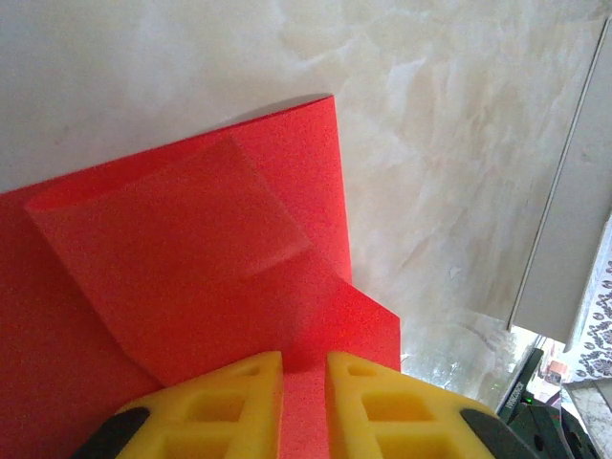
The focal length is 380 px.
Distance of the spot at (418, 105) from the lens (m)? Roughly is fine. Its depth is about 0.12m.
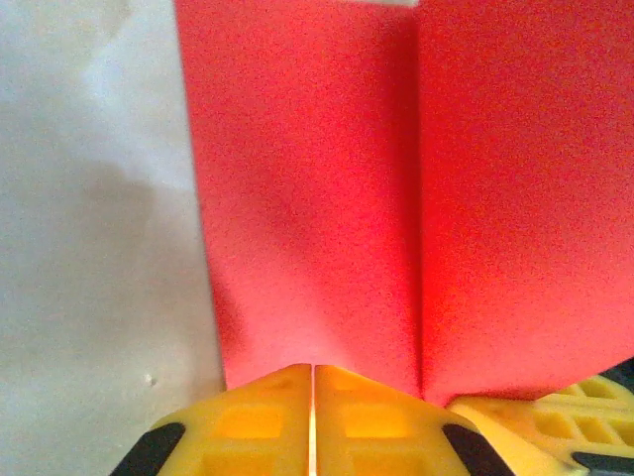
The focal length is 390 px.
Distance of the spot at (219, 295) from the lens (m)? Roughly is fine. Its depth is about 0.08m.
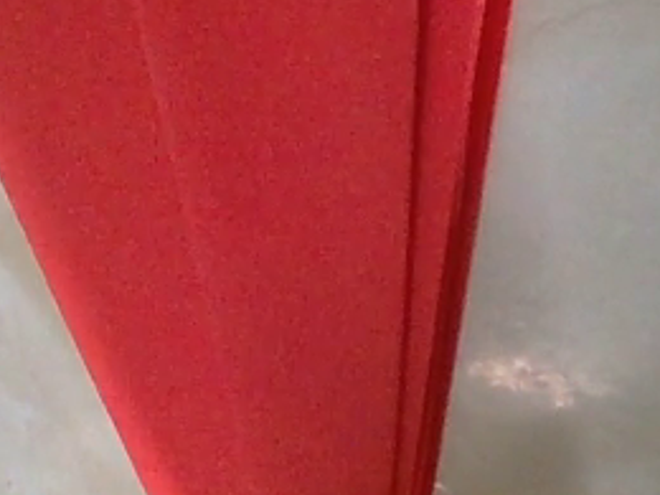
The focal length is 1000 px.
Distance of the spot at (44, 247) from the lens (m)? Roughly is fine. Its depth is about 0.11m.
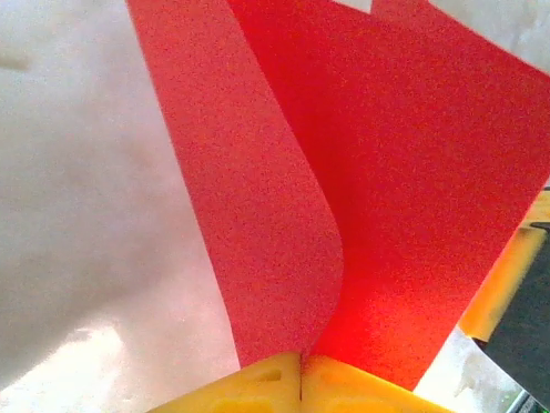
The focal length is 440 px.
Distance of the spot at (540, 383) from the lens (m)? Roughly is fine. Its depth is about 0.11m.
